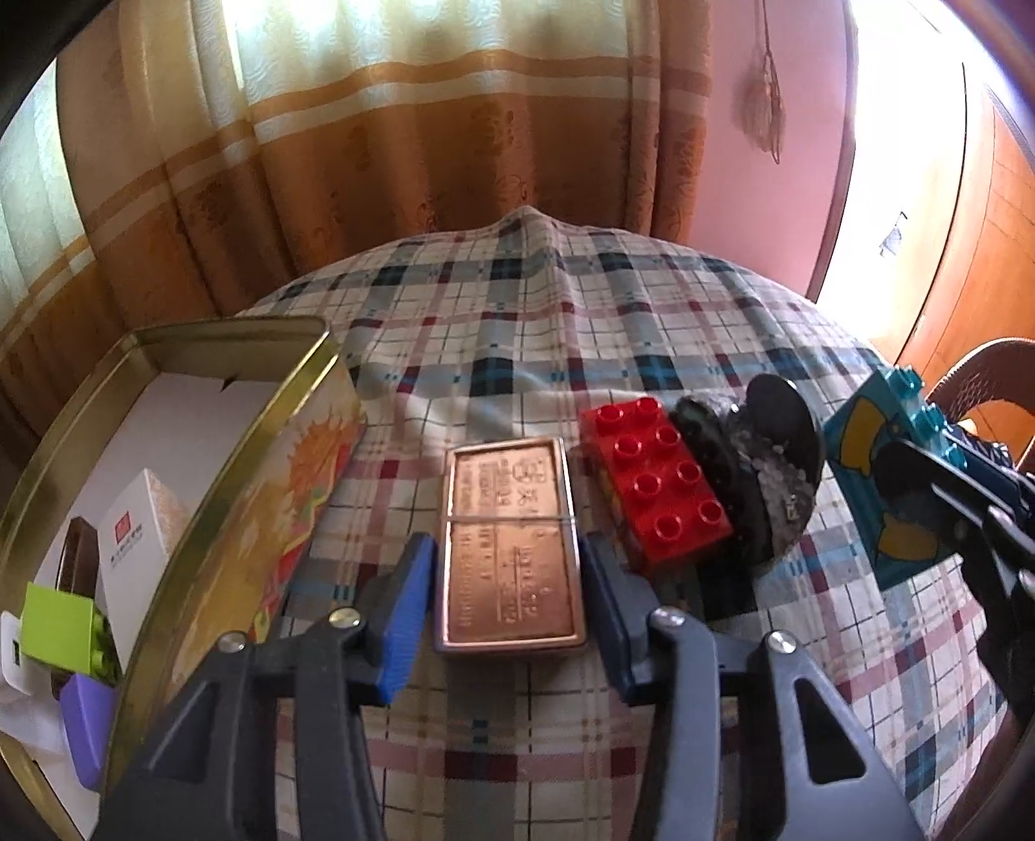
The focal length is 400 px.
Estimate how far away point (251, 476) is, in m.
0.098
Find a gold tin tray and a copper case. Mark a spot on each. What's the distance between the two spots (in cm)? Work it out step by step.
Gold tin tray: pixel (224, 579), depth ≈ 8.7 cm
Copper case: pixel (508, 594), depth ≈ 10.2 cm
Difference in the image plane ≈ 8.1 cm
Depth difference = 10.2 - 8.7 = 1.5 cm
Distance = √(difference in the image plane² + depth difference²) = √(8.1² + 1.5²) = 8.2 cm
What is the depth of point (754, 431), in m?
0.120
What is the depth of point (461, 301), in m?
0.230
